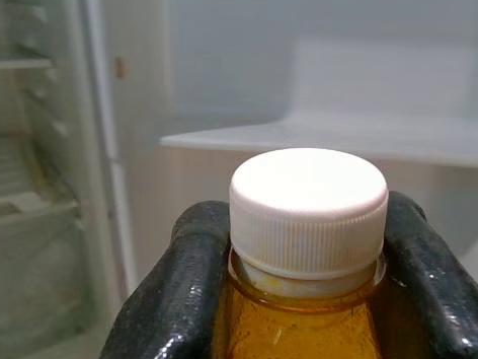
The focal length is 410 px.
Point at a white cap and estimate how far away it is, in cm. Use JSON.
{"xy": [309, 206], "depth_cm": 6.2}
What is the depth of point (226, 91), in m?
0.377
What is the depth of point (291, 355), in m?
0.071
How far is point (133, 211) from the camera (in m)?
0.357
